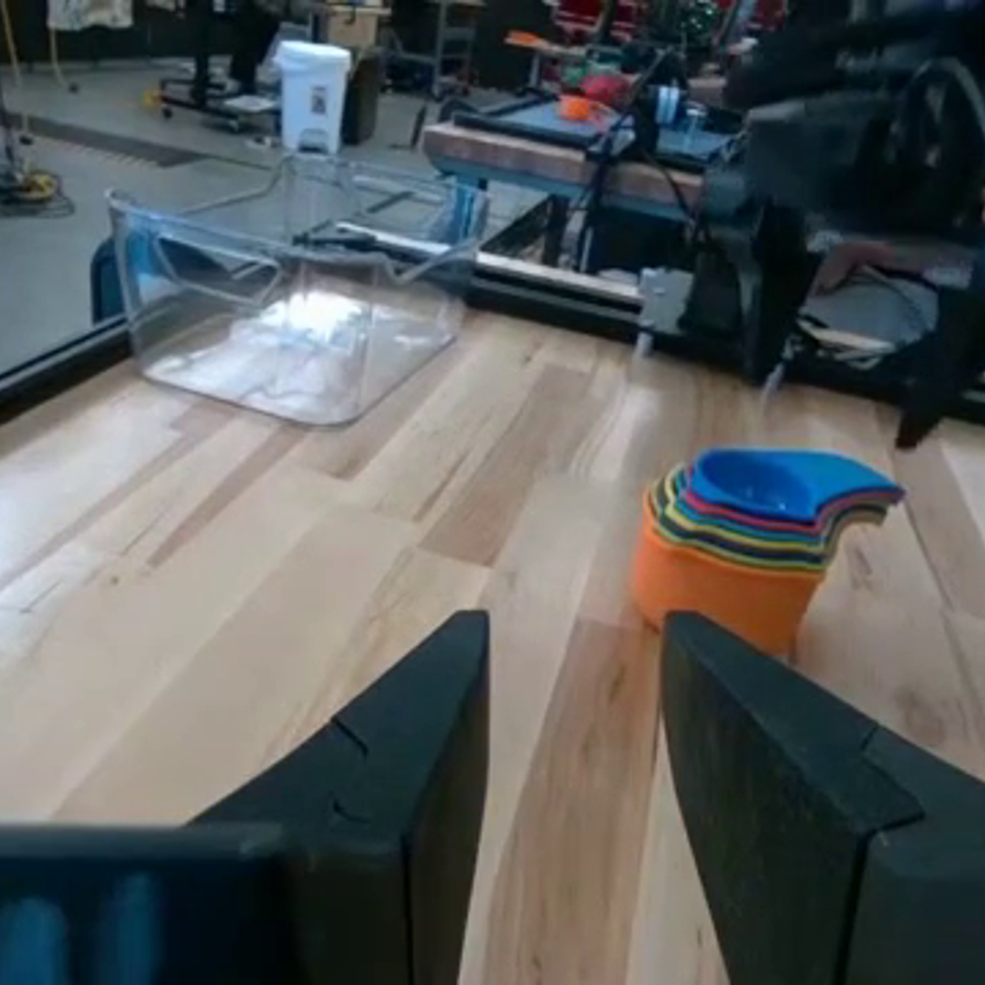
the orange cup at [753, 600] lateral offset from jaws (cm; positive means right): 9
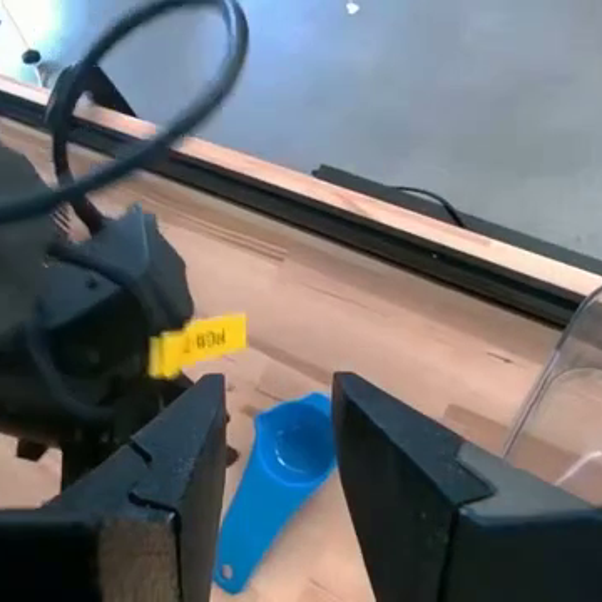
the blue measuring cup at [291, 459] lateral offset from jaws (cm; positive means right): 3
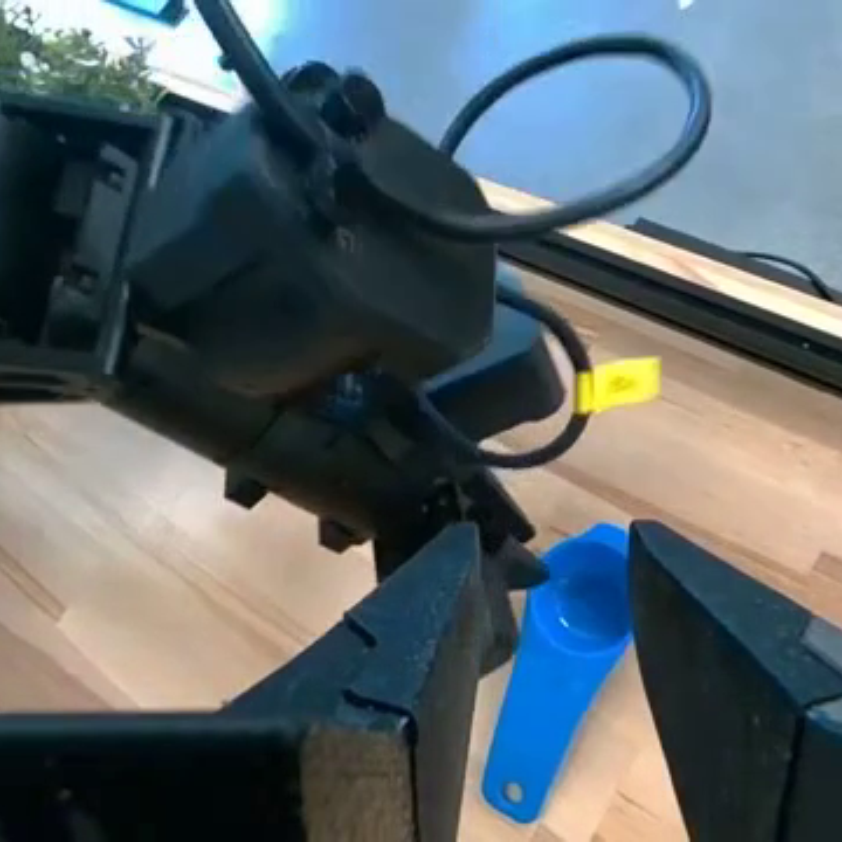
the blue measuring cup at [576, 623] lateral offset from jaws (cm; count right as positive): 3
